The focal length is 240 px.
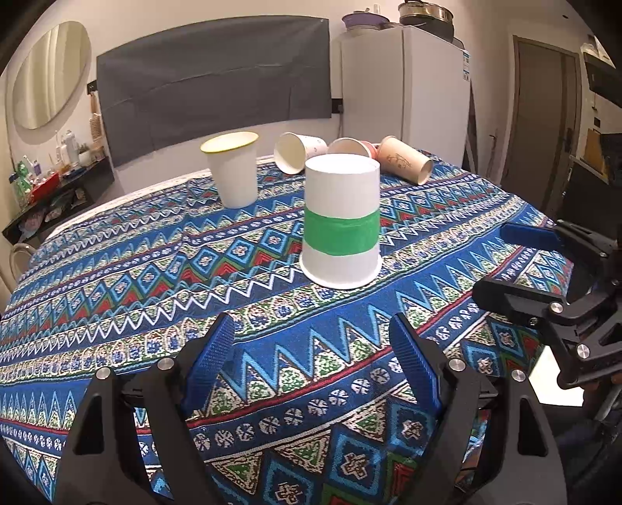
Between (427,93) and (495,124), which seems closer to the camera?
(427,93)

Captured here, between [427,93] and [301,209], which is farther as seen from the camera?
[427,93]

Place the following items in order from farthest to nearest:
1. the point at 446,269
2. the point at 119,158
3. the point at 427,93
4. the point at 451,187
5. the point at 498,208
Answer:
the point at 119,158
the point at 427,93
the point at 451,187
the point at 498,208
the point at 446,269

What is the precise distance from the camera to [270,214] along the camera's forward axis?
11.52 inches

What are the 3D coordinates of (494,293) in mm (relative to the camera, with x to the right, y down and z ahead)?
(92, 20, 92)

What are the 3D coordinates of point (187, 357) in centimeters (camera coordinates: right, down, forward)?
(-4.6, 3.9, 7.5)

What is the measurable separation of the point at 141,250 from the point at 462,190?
510 mm

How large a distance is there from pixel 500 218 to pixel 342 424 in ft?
1.179

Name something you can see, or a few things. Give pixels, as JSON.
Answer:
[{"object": "green band", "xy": [341, 222]}]

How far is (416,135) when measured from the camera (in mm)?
823

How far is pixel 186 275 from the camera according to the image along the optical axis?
0.203m

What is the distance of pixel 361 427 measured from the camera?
4.03 inches

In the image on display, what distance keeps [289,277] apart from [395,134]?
0.940m

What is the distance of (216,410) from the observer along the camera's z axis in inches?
4.32

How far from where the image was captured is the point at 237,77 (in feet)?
2.756

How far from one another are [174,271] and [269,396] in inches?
6.07

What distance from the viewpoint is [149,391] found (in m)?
0.053

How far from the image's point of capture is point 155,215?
1.013 ft
